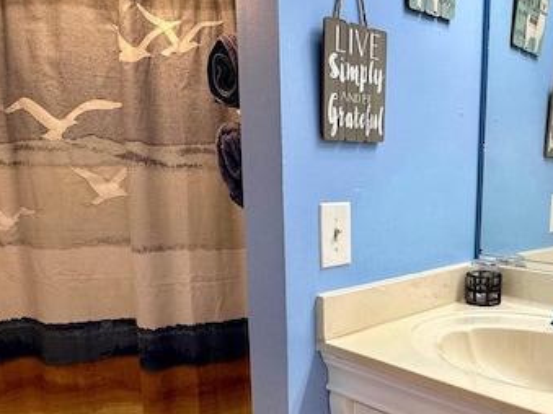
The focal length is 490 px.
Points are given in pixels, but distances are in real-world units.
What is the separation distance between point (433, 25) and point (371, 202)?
1.46ft

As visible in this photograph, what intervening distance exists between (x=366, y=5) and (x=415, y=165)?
1.18 feet

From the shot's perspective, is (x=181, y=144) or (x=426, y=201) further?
(x=181, y=144)

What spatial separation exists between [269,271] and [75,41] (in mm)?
1043

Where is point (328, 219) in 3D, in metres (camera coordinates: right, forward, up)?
(0.10, 0.97, -0.03)

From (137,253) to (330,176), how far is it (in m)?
0.78

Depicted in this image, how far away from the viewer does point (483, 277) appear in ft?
4.09

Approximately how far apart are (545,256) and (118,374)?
1331 millimetres

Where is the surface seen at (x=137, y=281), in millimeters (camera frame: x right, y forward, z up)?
(-436, 1513, -236)

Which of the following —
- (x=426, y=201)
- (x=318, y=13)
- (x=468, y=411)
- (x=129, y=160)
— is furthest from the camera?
(x=129, y=160)

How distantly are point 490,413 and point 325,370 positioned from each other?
0.34m

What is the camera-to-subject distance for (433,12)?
115 cm

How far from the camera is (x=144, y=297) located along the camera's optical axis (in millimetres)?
1516

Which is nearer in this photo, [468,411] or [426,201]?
[468,411]

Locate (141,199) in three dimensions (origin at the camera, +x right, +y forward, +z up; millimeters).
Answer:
(-418, 1504, 18)

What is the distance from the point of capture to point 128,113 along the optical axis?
1.51m

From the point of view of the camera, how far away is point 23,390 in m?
1.58

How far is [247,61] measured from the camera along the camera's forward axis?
3.15 ft

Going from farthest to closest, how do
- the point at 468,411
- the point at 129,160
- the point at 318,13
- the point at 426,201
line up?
the point at 129,160 > the point at 426,201 > the point at 318,13 > the point at 468,411

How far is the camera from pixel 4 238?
1544 millimetres

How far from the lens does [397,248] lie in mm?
1123

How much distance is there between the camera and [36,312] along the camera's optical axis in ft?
5.17

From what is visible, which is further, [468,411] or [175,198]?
[175,198]
